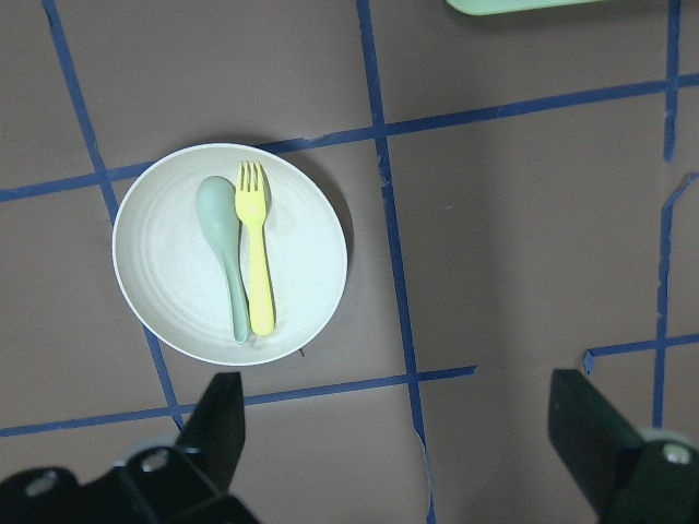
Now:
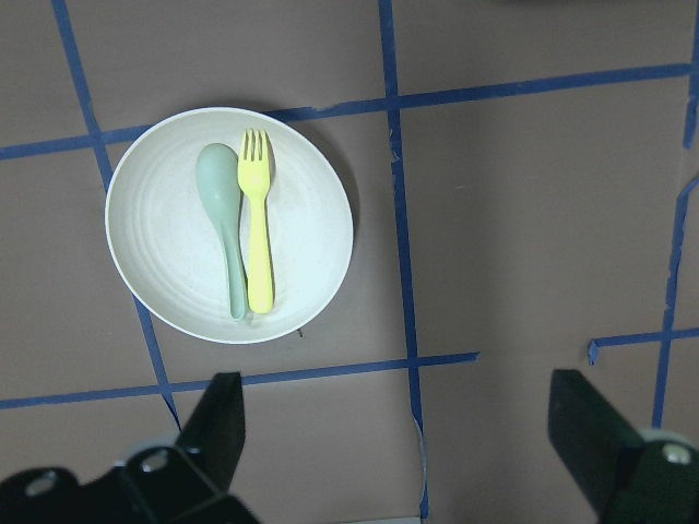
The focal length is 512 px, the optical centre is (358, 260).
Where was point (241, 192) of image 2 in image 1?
[240, 221]
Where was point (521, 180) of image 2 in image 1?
[507, 199]
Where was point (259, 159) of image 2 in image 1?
[255, 190]
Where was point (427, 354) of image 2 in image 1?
[426, 369]
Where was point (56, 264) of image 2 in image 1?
[68, 295]
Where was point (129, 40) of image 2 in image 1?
[129, 84]
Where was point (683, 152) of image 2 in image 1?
[664, 165]
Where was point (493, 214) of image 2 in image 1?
[482, 232]
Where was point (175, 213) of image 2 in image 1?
[178, 243]
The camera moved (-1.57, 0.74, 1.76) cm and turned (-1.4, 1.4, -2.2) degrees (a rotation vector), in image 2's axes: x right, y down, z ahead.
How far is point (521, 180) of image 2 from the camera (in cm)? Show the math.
Same point in image 1: (507, 199)
Lens distortion: small
Corrected for the turn = (507, 199) rotated by (1.4, -1.4, 2.2) degrees = (496, 192)
Shift in x = 496 - 521 = -25 px
Pixels from centre = 496 - 358 = 138 px
Depth = (focal length · move right - pixels from centre · move ahead) / shift = (512 · (-1.57) - 138 · 1.76) / (-25) = (-803.84 - 242.88) / (-25) = -1046.72 / (-25) = 41.9 cm
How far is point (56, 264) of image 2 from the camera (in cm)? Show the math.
Same point in image 1: (68, 295)
Lens distortion: small
Corrected for the turn = (68, 295) rotated by (1.4, -1.4, 2.2) degrees = (51, 271)
Shift in y = 271 - 264 = 7 px, too small to triangulate
Depth ≈ 44.8 cm
